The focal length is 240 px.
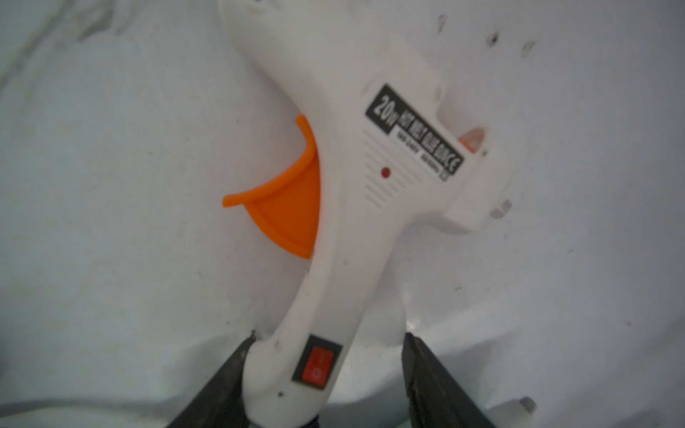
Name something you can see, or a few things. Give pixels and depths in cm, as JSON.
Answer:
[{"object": "orange trigger", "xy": [284, 210], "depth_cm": 7.8}]

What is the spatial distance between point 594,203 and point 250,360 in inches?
5.38

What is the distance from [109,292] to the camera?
0.290 ft

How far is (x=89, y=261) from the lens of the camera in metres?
0.085

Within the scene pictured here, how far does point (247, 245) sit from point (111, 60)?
0.222 feet

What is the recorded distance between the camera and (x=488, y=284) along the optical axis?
99 millimetres

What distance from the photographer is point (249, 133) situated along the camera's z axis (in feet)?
0.262

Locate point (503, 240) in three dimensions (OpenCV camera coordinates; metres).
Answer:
(0.067, 0.010, 0.095)

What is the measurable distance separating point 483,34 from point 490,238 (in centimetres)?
6.7

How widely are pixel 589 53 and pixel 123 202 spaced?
0.546 feet

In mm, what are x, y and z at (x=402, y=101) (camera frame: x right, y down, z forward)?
(18, -27, 62)

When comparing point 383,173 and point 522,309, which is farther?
point 522,309

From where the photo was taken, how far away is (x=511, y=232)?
94mm

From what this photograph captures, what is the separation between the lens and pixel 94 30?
0.236 ft

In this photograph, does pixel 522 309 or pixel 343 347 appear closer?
pixel 343 347

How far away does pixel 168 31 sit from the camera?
0.073 metres

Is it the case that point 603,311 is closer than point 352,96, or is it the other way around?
point 352,96

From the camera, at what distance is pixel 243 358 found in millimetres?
79
